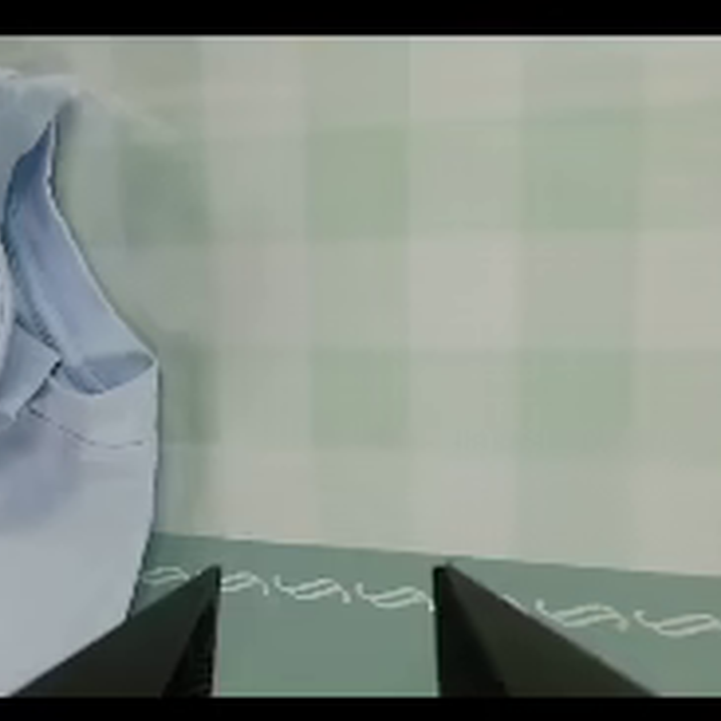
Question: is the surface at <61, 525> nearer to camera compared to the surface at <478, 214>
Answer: no

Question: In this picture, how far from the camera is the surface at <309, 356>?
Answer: 351 millimeters from the camera.

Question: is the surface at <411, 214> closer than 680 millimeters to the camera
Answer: yes

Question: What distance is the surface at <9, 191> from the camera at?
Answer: Its depth is about 370 millimeters.

